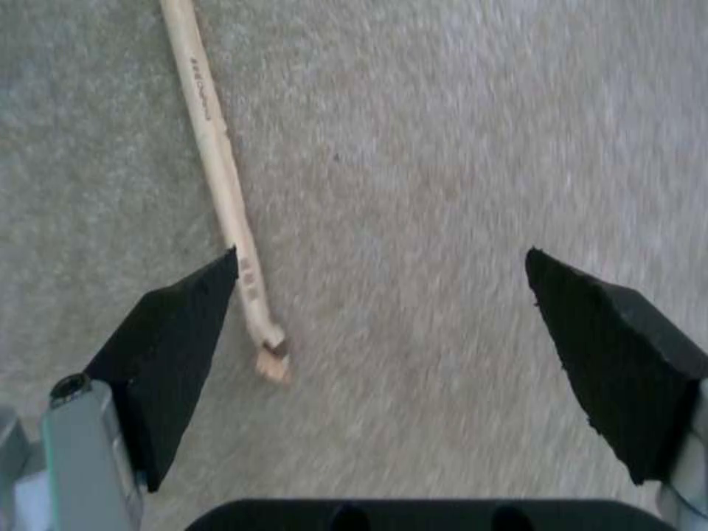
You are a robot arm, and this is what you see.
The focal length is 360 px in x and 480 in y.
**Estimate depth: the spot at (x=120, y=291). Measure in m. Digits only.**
0.232

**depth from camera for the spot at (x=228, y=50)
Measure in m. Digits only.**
0.258

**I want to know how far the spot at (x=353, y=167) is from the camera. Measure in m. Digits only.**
0.249

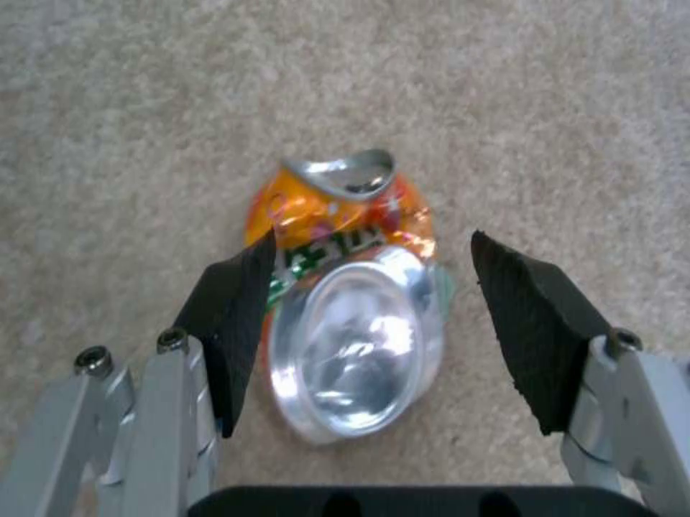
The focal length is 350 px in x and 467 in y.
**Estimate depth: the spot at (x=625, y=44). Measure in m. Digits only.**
0.246

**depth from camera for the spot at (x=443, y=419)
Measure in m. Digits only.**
0.163

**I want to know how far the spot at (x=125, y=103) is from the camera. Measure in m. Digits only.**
0.194

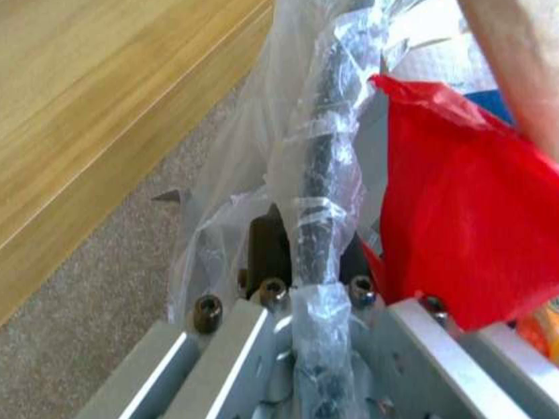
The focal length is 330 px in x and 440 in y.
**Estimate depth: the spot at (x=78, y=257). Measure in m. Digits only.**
0.329

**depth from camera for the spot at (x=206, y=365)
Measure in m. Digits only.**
0.074

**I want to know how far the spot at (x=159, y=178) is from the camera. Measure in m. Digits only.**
0.376

